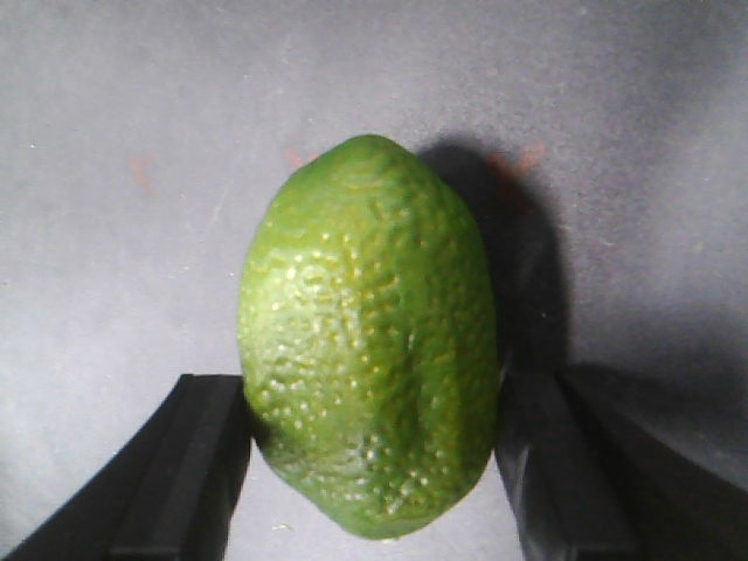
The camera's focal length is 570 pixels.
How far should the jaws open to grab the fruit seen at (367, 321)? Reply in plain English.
The real width of the fruit seen at (367, 321) is roughly 49 millimetres.
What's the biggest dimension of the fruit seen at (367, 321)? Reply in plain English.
The longest measurement of the fruit seen at (367, 321) is around 74 millimetres.
